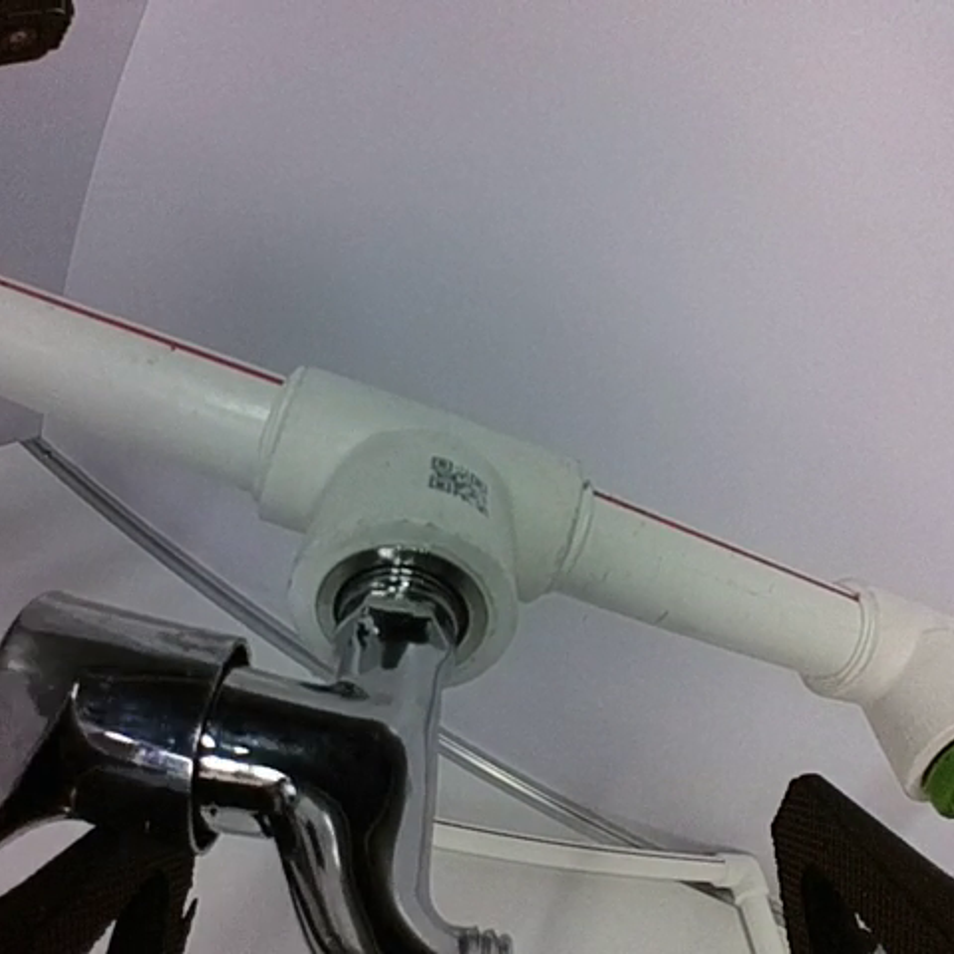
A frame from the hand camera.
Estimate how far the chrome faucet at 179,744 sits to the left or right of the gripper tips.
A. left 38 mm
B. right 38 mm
A. left 38 mm

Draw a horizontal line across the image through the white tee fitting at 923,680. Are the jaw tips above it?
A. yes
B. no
B. no

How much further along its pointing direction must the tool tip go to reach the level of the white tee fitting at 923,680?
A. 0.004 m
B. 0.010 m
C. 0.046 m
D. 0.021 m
C. 0.046 m

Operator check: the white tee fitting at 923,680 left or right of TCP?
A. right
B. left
A. right

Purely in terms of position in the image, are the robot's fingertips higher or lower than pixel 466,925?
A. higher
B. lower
A. higher

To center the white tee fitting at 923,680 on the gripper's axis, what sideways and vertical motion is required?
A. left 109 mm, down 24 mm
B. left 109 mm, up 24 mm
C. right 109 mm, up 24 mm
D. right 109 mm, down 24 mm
D. right 109 mm, down 24 mm

